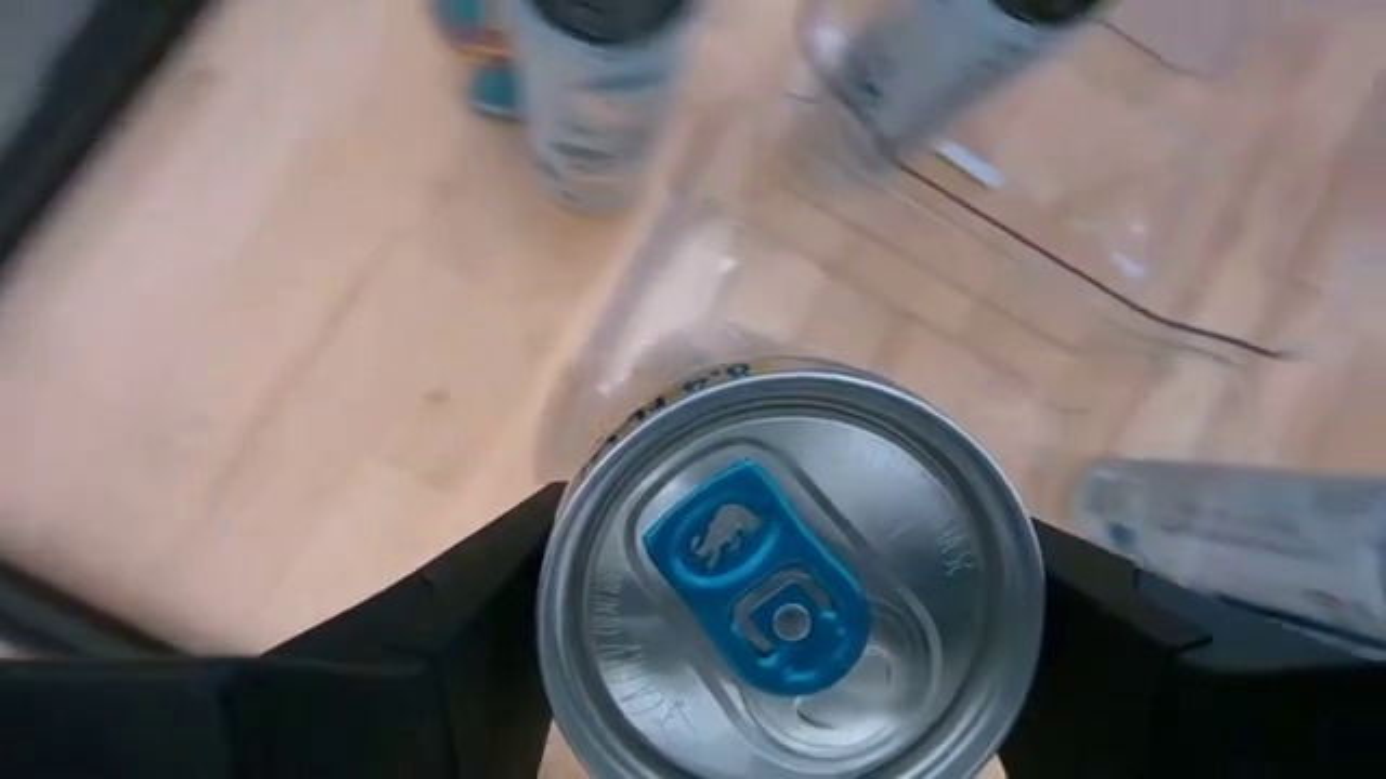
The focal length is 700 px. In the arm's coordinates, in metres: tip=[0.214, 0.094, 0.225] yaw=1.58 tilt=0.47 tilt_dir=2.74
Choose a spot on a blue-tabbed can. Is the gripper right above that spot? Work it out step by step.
Blue-tabbed can: pixel (789, 574)
Spot straight below the gripper: (763, 519)
Offset right in the picture ~ -0.006 m, ignoring height (the point only appears right of the landing spot because of the viewpoint)
Offset up in the picture ~ -0.003 m
Picture right, in the arm's axes = (cos(yaw), sin(yaw)) = (cos(1.58), sin(1.58)) = (-0.009, 1.000)
Picture up, in the arm's axes = (-sin(yaw), cos(yaw)) = (-1.000, -0.009)
Move = offset right * picture right + offset up * picture up = -0.006 * (-0.009, 1.000) + (-0.003) * (-1.000, -0.009) = (0.003, -0.006) m
Goal = tip + move = (0.214, 0.094) + (0.003, -0.006) = (0.217, 0.088) m
Length of the move = sqrt(0.003**2 + (-0.006)**2) = 0.007 m
Lined up (within 0.02 m)? 0.007 < 0.02, so yes
